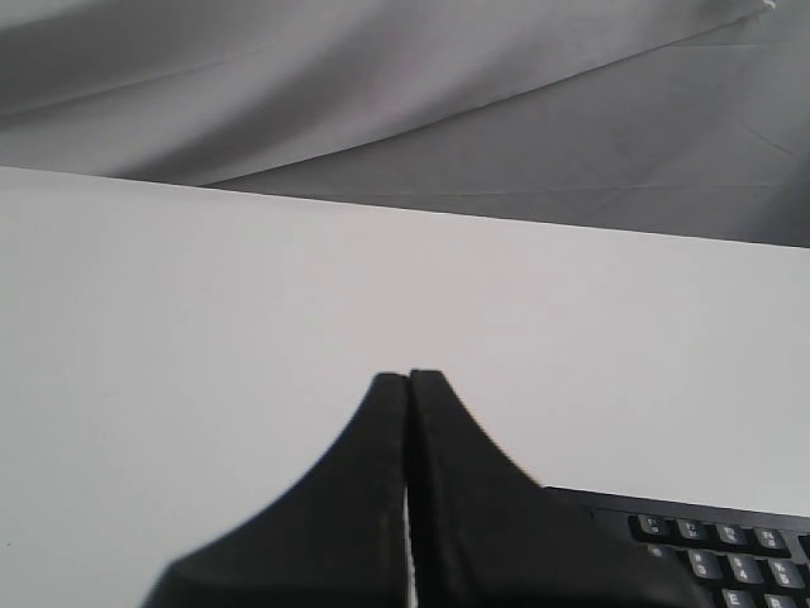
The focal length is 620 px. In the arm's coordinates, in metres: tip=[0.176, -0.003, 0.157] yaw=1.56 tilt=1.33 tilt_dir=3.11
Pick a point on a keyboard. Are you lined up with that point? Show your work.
Keyboard: at (749, 557)
Going straight down, the gripper lands: below the image
Offset right in the image ≈ 0.171 m
Offset up in the image ≈ 0.085 m
Image right, in the arm's axes = (cos(yaw), sin(yaw)) = (cos(1.56), sin(1.56)) = (0.011, 1.000)
Image up, in the arm's axes = (-sin(yaw), cos(yaw)) = (-1.000, 0.011)
Move = offset right × image right + offset up × image up = 0.171 × (0.011, 1.000) + 0.085 × (-1.000, 0.011) = (-0.083, 0.172) m
New position = tip + move = (0.176, -0.003) + (-0.083, 0.172) = (0.093, 0.169) m
Distance to move = √((-0.083)² + 0.172²) = 0.191 m
Lined up (within 0.02 m)? 0.191 ≥ 0.02, so no
